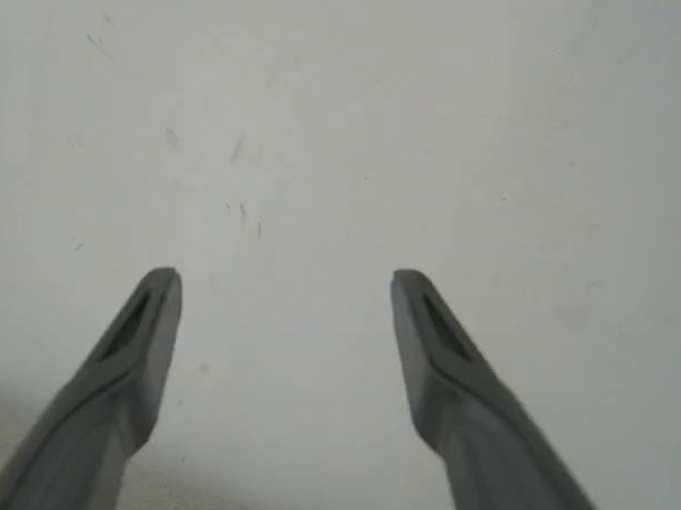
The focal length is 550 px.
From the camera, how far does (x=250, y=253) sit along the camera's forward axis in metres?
0.478

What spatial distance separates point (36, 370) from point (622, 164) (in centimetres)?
57.6

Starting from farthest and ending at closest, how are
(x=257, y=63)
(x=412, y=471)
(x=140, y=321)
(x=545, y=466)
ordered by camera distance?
(x=412, y=471) > (x=257, y=63) > (x=140, y=321) > (x=545, y=466)

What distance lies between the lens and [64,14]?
1.439 feet

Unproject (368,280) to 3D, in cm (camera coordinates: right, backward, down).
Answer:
(2.3, -46.8, 2.1)

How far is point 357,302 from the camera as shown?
475 millimetres

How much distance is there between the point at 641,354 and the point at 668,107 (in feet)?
0.618

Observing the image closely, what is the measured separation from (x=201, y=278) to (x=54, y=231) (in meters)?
0.153

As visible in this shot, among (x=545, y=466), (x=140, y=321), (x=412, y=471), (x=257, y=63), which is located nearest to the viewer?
(x=545, y=466)

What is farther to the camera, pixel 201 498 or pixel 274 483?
pixel 274 483

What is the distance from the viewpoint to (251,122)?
0.442 metres

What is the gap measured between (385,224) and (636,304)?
19.7cm

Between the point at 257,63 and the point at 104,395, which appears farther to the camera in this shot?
the point at 257,63

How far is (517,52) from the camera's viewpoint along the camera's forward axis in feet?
1.303

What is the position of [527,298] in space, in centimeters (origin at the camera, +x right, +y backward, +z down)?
(14.6, -45.1, 3.4)

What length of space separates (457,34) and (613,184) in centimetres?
15.7

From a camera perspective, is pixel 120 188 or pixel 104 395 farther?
pixel 120 188

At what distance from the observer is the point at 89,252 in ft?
1.658

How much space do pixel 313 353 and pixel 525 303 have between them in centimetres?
18.2

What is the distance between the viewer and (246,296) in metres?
0.492

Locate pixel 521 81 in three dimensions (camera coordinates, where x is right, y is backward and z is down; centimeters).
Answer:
(13.0, -40.2, -12.6)

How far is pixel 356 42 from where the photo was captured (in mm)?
412

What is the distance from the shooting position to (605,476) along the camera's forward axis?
48.6 cm
